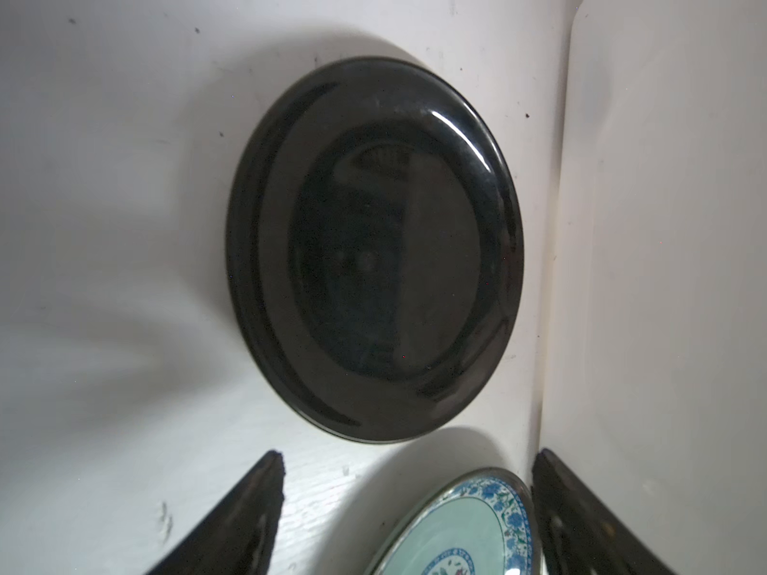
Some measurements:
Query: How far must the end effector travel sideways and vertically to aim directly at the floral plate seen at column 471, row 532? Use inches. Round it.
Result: Right: 2 in / down: 5 in
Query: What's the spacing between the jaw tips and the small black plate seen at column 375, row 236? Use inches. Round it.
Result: Around 3 in
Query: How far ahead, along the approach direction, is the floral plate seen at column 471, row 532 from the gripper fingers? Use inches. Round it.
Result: Around 2 in
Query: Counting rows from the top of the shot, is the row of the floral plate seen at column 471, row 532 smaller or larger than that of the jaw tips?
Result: Larger
